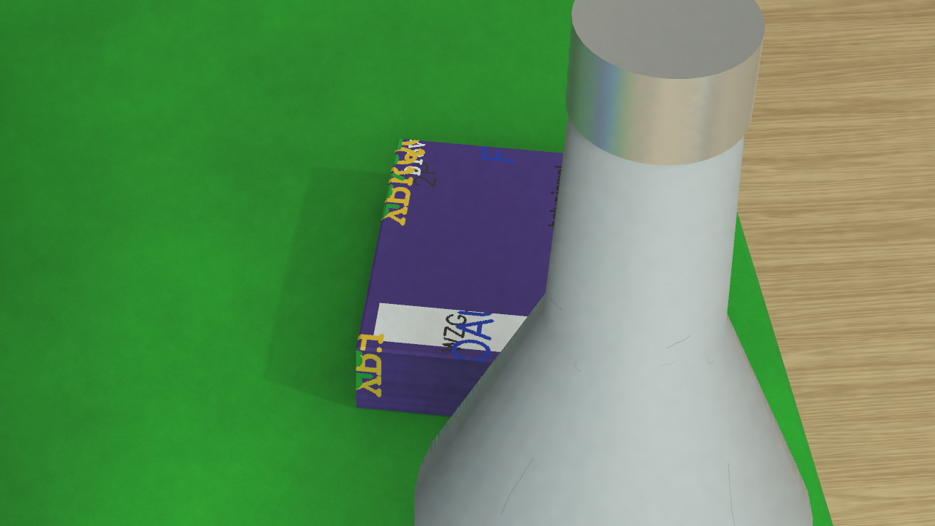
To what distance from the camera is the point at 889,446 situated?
5.992 feet

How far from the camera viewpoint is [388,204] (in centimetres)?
72.1

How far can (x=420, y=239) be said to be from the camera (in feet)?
2.32

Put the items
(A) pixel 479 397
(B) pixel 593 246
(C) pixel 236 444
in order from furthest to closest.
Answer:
(C) pixel 236 444
(A) pixel 479 397
(B) pixel 593 246

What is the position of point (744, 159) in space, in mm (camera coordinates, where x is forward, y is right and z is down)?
(2091, 263, -98)

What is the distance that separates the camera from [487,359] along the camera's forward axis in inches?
26.39

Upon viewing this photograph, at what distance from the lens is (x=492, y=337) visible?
2.220ft

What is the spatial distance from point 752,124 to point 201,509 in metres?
1.53

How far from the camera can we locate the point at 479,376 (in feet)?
2.21

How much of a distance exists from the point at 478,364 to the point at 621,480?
292 millimetres

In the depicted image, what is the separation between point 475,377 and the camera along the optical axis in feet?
2.22

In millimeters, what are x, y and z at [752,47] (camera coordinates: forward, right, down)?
(337, 43, -33)

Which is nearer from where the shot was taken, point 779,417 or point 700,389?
point 700,389

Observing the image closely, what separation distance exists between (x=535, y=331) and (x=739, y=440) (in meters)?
0.04

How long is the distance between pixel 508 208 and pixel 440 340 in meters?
0.07

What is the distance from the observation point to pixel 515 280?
0.70m

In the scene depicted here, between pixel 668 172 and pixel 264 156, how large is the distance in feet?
1.47

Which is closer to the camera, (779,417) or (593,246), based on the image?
(593,246)

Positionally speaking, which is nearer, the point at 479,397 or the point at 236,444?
the point at 479,397

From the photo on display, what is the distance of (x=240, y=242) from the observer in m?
0.74

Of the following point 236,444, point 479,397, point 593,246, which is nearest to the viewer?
point 593,246

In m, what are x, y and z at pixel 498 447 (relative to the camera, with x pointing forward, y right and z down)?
(0.392, 0.006, 0.033)

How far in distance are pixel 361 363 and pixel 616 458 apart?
0.995ft
